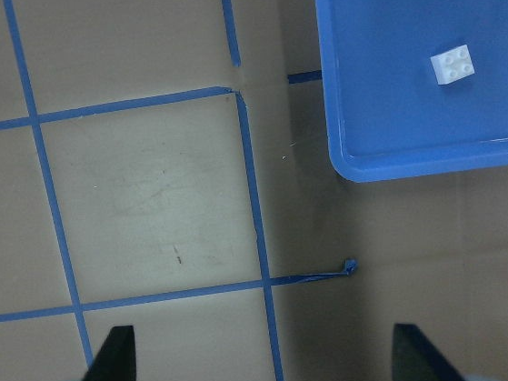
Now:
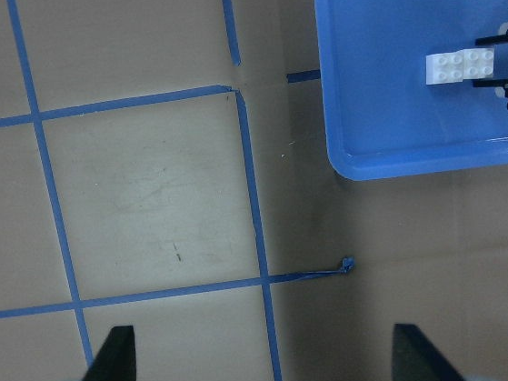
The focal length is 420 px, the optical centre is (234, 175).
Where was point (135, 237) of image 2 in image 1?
[136, 240]
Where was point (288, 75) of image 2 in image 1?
[289, 76]
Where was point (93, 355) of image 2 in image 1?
[93, 356]
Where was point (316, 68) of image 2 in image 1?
[317, 69]
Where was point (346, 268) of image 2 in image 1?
[349, 270]
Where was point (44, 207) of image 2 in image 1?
[44, 210]
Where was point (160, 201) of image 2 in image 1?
[160, 204]
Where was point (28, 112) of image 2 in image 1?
[26, 115]
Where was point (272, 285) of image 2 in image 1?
[273, 288]
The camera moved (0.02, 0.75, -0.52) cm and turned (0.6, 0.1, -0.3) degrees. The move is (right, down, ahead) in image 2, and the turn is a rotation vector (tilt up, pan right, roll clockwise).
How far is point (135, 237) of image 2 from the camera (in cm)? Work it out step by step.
Match in image 1: (136, 240)
Lens distortion: small
Without the rotation = (136, 240) rotated by (-0.6, -0.1, 0.3) degrees = (135, 244)
Disparity in y = 244 - 237 = 7 px, too small to triangulate
Estimated depth ≈ 52.0 cm
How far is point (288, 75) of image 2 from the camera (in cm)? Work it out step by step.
Match in image 1: (289, 76)
Lens distortion: small
Without the rotation = (289, 76) rotated by (-0.6, -0.1, 0.3) degrees = (289, 81)
Disparity in y = 81 - 75 = 6 px, too small to triangulate
Estimated depth ≈ 48.2 cm
